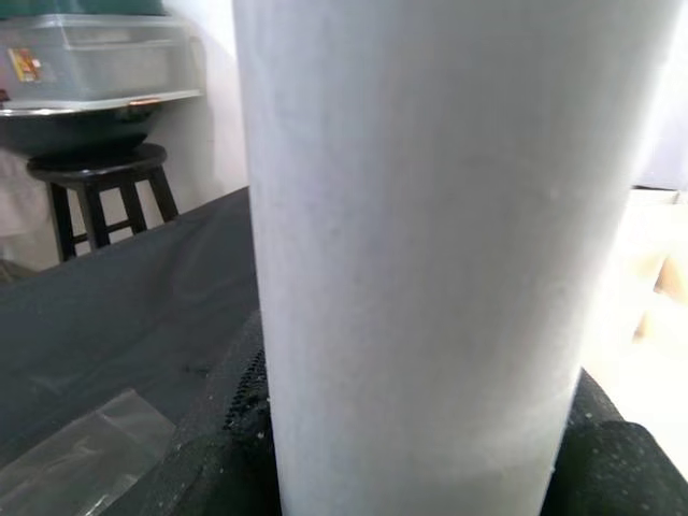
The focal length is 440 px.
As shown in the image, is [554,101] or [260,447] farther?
[260,447]

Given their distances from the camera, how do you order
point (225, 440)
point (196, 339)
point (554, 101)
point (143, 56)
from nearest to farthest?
point (554, 101) → point (225, 440) → point (196, 339) → point (143, 56)

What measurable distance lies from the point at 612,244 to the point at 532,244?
0.042 ft

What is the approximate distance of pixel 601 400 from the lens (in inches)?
2.60

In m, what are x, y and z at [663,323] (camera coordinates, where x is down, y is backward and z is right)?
(0.046, -0.295, 0.217)

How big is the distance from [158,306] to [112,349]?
0.051 meters

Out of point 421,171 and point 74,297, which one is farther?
point 74,297

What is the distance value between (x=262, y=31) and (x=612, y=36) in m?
0.032

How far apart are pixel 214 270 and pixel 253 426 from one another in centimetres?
33.5

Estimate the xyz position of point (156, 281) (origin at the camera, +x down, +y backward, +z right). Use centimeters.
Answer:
(2.2, -36.6, -15.7)

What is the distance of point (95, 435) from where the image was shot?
0.231 m

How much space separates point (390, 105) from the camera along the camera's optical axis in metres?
0.039

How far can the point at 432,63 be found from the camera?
3.8 cm

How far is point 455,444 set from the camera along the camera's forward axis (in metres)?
0.054

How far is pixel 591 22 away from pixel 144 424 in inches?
10.38

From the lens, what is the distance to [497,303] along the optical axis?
0.155 feet

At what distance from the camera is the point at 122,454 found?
0.222m

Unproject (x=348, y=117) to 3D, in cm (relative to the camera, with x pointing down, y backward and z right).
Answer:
(-1.3, -4.1, 0.0)

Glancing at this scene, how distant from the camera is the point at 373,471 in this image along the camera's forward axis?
54mm

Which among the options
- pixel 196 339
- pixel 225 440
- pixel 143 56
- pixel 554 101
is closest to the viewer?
pixel 554 101

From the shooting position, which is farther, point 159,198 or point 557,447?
point 159,198

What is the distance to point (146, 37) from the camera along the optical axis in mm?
822

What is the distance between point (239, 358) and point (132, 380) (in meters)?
0.233
